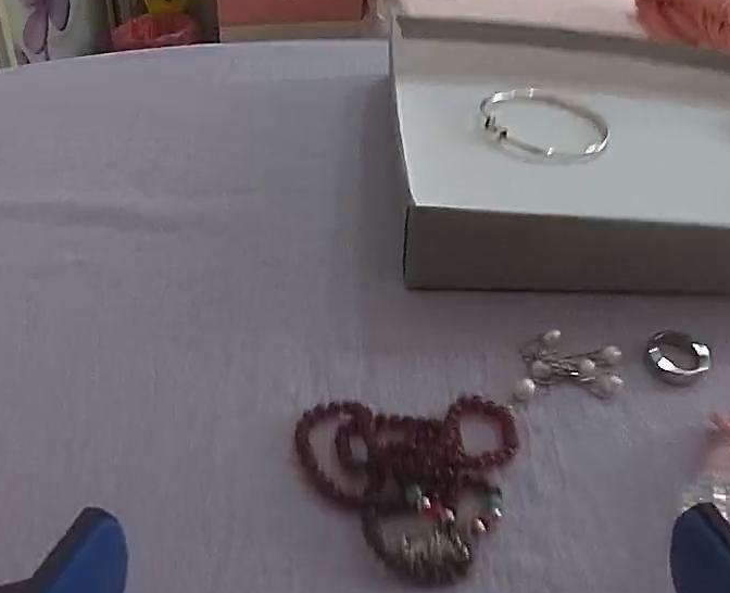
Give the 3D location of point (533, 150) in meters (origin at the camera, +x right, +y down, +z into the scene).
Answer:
(0.079, -0.070, 0.305)

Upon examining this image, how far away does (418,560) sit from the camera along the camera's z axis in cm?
15.4

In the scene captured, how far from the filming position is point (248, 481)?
0.174m

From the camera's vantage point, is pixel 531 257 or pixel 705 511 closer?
pixel 705 511

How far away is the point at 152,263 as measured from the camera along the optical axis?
245mm

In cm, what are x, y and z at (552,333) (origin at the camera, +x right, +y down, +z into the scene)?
(6.1, 1.2, 21.2)

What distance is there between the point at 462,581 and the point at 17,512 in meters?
0.124

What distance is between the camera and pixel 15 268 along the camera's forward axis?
244mm

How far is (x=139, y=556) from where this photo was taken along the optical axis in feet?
0.513

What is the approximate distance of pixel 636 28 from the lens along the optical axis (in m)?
1.392

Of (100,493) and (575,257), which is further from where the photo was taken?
(575,257)

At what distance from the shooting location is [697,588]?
9.1 cm

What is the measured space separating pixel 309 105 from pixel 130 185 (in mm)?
107

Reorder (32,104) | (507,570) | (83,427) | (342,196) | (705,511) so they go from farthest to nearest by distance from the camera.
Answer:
(32,104)
(342,196)
(83,427)
(507,570)
(705,511)

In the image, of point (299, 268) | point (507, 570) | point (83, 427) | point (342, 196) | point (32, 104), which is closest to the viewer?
point (507, 570)

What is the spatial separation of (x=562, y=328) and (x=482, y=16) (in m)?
1.331

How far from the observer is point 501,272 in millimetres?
226

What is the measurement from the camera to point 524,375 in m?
0.205

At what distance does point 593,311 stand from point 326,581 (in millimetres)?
133

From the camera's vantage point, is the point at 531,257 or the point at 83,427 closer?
the point at 83,427

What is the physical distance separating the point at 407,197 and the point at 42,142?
0.222 m

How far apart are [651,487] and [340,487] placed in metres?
0.088

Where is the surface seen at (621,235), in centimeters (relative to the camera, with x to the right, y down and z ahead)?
(8.6, -2.1, 21.3)
